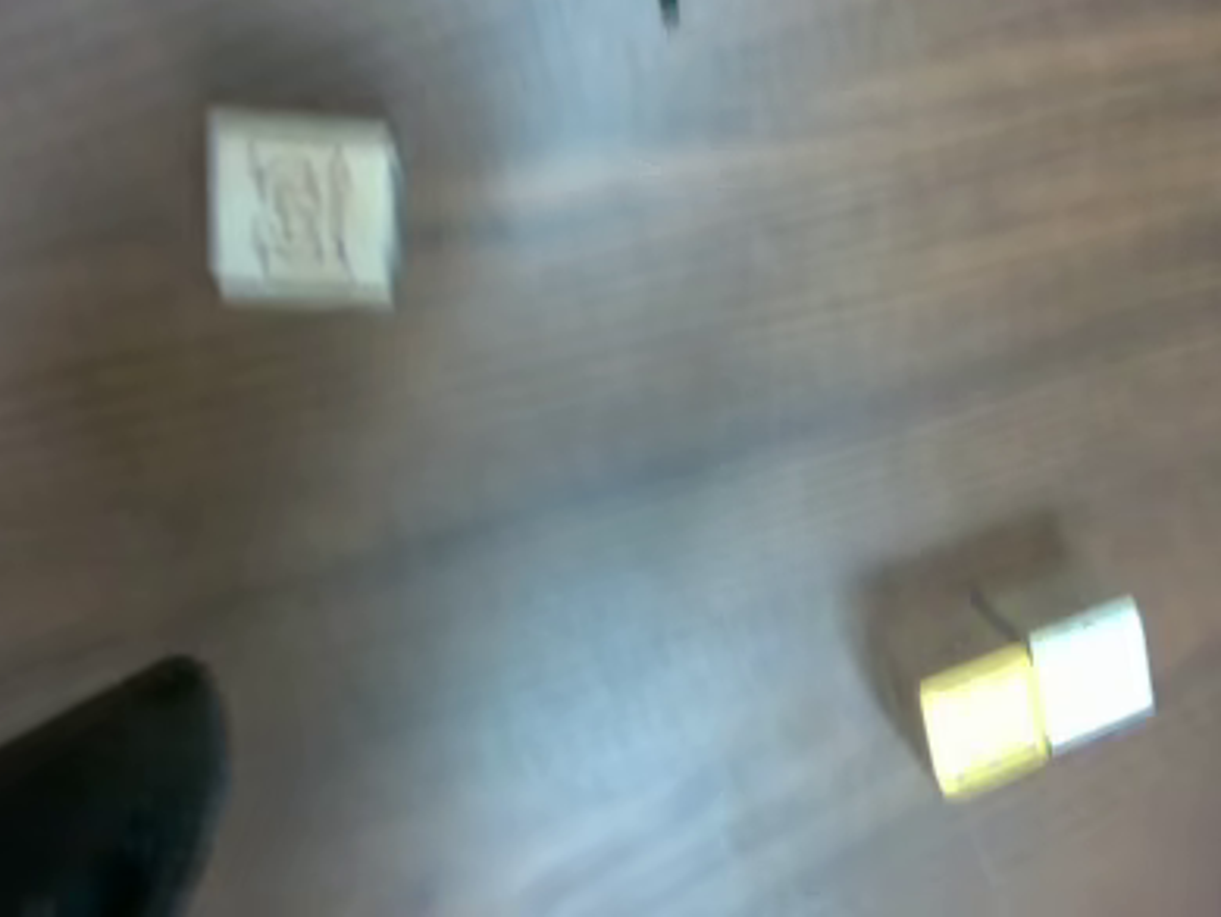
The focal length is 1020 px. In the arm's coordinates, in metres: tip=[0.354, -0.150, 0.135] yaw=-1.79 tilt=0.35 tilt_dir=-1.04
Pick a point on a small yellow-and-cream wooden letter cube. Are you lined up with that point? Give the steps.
Small yellow-and-cream wooden letter cube: at (305, 167)
Where the gripper would land: (555, 369)
Error right in the image ≈ -0.046 m
Error up in the image ≈ 0.046 m
Image right, in the arm's axes = (cos(yaw), sin(yaw)) = (cos(-1.79), sin(-1.79)) = (-0.217, -0.976)
Image up, in the arm's axes = (-sin(yaw), cos(yaw)) = (0.976, -0.217)
Move = error right × image right + error up × image up = -0.046 × (-0.217, -0.976) + 0.046 × (0.976, -0.217) = (0.055, 0.035) m
New position = tip + move = (0.354, -0.150) + (0.055, 0.035) = (0.409, -0.115) m
Length of the move = √(0.055² + 0.035²) = 0.065 m
Lined up (within 0.02 m)? 0.065 ≥ 0.02, so no
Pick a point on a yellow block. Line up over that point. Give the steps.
Yellow block: at (981, 699)
Where the gripper would land: (555, 369)
Error right in the image ≈ 0.097 m
Error up in the image ≈ -0.080 m
Image right, in the arm's axes = (cos(yaw), sin(yaw)) = (cos(-1.79), sin(-1.79)) = (-0.217, -0.976)
Image up, in the arm's axes = (-sin(yaw), cos(yaw)) = (0.976, -0.217)
Move = error right × image right + error up × image up = 0.097 × (-0.217, -0.976) + (-0.080) × (0.976, -0.217) = (-0.099, -0.077) m
New position = tip + move = (0.354, -0.150) + (-0.099, -0.077) = (0.255, -0.227) m
Length of the move = √((-0.099)² + (-0.077)²) = 0.125 m
Lined up before the move (within 0.02 m)? 0.125 ≥ 0.02, so no
